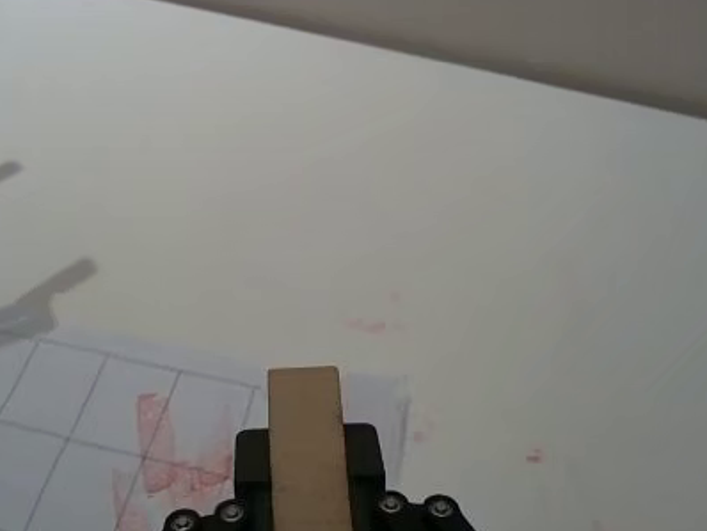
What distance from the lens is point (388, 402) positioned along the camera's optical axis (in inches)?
11.09

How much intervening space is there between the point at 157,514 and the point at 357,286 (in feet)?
0.413

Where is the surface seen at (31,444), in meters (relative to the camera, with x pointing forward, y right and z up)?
(0.264, -0.127, -0.071)

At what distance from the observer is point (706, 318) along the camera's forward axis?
1.024 ft

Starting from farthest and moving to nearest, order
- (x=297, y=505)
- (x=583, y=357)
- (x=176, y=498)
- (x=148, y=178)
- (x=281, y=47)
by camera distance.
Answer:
(x=281, y=47)
(x=148, y=178)
(x=583, y=357)
(x=176, y=498)
(x=297, y=505)

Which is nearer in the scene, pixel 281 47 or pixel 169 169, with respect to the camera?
pixel 169 169

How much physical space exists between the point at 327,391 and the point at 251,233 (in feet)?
0.561

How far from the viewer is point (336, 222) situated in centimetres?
32.8

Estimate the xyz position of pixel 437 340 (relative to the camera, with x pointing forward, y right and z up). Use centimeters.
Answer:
(29.9, 3.5, -3.2)

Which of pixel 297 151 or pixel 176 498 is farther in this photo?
pixel 297 151

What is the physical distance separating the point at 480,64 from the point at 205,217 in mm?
203

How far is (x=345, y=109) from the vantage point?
1.223 feet

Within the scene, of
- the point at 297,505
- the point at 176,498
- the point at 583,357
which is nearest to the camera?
the point at 297,505

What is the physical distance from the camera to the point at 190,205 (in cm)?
32.9

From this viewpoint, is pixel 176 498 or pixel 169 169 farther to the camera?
pixel 169 169

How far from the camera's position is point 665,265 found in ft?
1.073

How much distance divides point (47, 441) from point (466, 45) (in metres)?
0.316

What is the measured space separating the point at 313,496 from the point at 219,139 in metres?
0.242

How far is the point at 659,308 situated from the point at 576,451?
8.2 cm

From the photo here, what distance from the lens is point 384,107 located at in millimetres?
376

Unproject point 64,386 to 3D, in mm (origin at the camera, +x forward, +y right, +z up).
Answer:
(277, -119, -50)

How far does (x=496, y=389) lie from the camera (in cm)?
28.7

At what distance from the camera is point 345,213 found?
0.332 m
